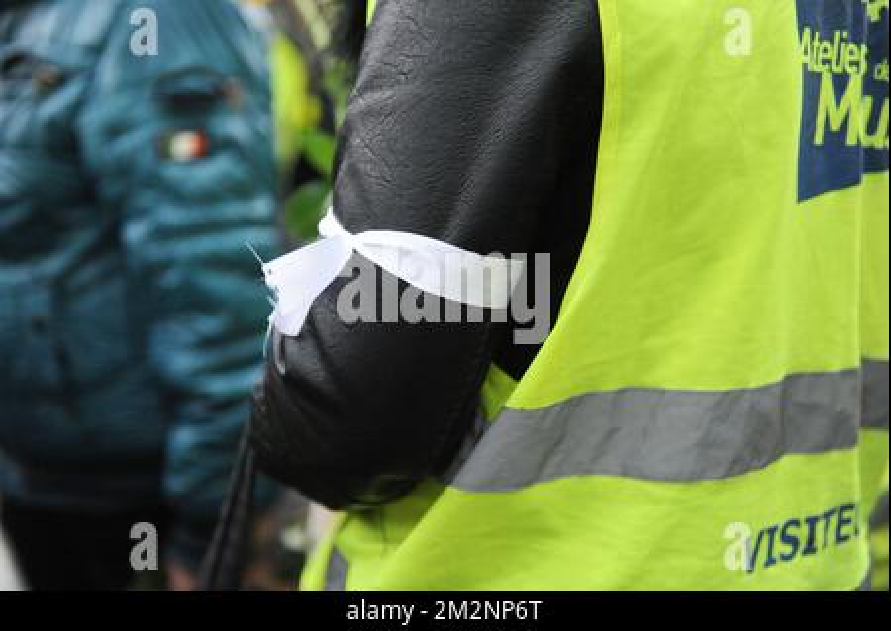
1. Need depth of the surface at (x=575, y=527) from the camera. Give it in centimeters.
I'd estimate 109.4 centimetres.
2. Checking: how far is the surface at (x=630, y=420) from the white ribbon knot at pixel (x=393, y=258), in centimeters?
That's roughly 19.6 centimetres.
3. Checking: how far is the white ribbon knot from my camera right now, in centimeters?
That's 102.5 centimetres.
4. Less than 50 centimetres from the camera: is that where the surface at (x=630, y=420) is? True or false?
false
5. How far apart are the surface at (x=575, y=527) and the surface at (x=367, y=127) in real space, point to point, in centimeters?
The distance is about 29.6 centimetres.
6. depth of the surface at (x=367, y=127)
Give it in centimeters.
I'd say 103.7 centimetres.
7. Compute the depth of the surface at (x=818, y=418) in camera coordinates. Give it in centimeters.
Depth: 114.7 centimetres.
